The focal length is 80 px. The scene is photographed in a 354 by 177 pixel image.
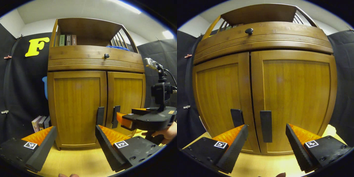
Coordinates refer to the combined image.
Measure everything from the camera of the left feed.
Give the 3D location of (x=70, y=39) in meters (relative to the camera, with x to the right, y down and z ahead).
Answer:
(-0.129, -0.482, 0.543)

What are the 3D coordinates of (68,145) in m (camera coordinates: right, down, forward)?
(-0.107, 0.405, 0.358)

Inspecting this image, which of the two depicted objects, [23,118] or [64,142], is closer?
[64,142]

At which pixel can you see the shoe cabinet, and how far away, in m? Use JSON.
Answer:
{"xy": [95, 61], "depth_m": 0.356}

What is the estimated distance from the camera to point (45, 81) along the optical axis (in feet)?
2.276

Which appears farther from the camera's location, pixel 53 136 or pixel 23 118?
pixel 23 118

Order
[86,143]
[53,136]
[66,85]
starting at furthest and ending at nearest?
[86,143] > [66,85] > [53,136]

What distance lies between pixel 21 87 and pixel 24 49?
0.540 m

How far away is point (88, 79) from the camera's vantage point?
358mm

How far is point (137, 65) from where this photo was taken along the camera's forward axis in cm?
38.9

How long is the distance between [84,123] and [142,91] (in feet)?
1.322

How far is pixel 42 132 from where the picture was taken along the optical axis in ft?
0.319

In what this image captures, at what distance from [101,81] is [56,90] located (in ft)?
0.695

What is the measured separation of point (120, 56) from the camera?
1.233 ft

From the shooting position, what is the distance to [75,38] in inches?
21.88

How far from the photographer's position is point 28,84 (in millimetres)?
651

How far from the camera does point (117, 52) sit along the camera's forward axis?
374mm

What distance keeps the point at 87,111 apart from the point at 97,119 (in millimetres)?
68
